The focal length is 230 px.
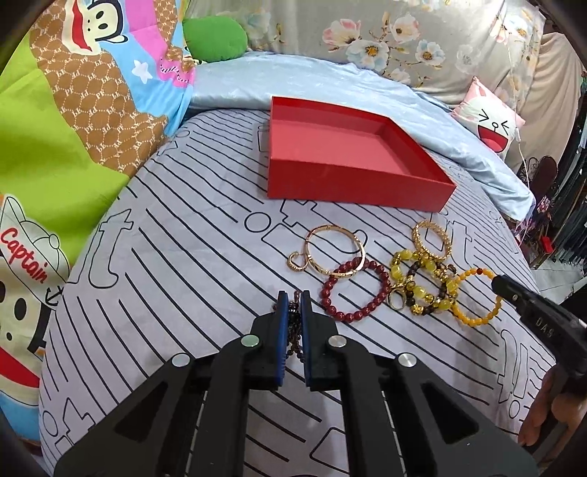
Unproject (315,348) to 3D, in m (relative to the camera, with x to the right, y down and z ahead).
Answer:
(0.007, 0.037, 0.069)

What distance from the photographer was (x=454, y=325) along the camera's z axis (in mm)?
170

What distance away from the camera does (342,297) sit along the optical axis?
0.179 metres

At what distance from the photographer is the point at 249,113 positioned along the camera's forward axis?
390 mm

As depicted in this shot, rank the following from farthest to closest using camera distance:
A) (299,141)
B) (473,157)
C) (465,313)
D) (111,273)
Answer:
(473,157) → (299,141) → (465,313) → (111,273)

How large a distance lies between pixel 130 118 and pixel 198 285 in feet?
1.119

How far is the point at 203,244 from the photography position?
0.623 feet

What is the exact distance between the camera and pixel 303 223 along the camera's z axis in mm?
223

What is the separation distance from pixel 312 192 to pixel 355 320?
0.448 feet

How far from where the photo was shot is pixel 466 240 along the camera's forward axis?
0.825 feet

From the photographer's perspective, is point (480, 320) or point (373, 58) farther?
point (373, 58)

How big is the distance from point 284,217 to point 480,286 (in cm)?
25.4

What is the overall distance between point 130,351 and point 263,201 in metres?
0.190

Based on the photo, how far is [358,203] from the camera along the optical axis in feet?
0.837

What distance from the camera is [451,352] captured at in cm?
15.1

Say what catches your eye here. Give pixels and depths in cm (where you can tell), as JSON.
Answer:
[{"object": "plain gold bangle", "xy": [336, 253]}, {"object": "amber bead bracelet", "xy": [477, 297]}, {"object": "dark beaded chain", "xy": [294, 330]}, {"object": "empty red tray", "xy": [352, 184], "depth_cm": 22.9}, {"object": "light blue blanket", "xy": [367, 84]}, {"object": "cartoon quilt", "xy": [73, 128]}]

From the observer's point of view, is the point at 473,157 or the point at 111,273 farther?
the point at 473,157

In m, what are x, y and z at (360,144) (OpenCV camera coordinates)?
(0.119, -0.168, 0.368)
